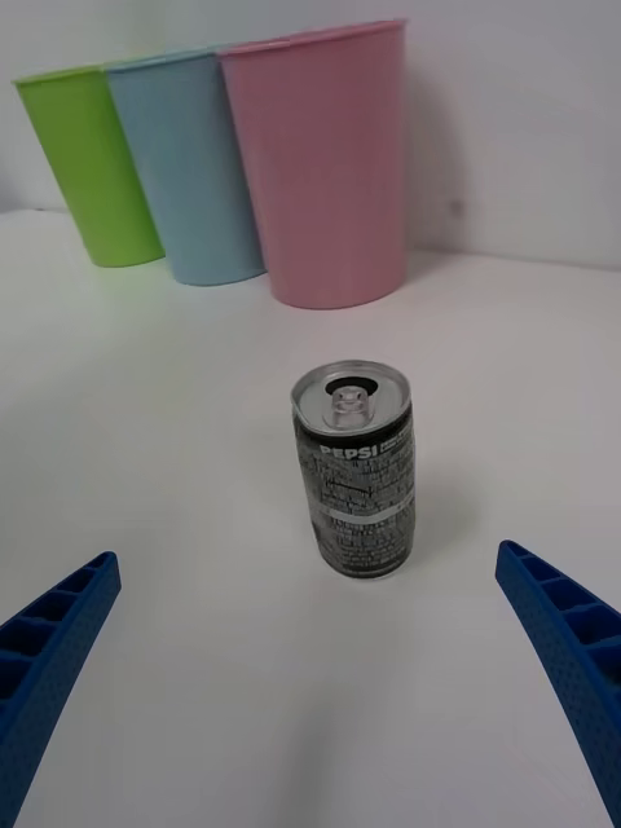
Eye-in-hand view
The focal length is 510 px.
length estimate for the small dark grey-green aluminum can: 112 millimeters
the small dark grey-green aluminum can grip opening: 52 millimeters
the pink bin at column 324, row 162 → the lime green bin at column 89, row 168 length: 344 millimeters
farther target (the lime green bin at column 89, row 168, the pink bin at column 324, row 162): the lime green bin
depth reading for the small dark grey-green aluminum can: 221 millimeters
